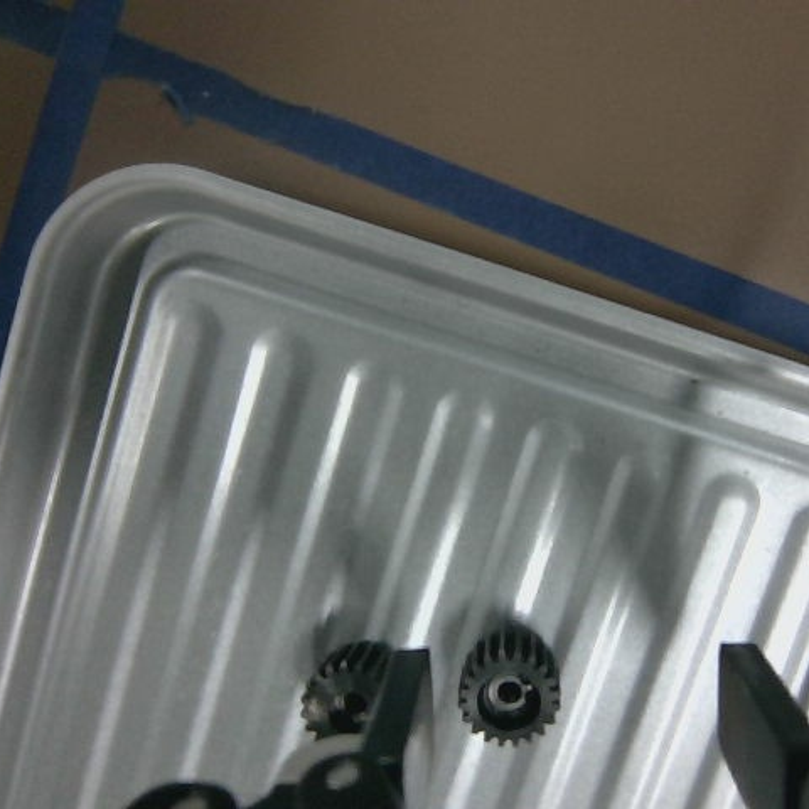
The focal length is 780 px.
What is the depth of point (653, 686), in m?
0.173
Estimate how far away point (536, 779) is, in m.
0.176
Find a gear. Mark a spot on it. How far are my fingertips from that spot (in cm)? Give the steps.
Where the fingertips would meet: at (573, 688), depth ≈ 16.0 cm
Gear: at (509, 686), depth ≈ 16.6 cm
Ahead = object depth − fingertip depth = 16.6 − 16.0 = 0.6 cm
Right of the fingertips ≈ -1.3 cm
Down from the fingertips ≈ 0.2 cm
Distance = √(ahead² + right² + down²) = √(0.6² + (-1.3)² + 0.2²) = 1.4 cm
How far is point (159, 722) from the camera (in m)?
0.174
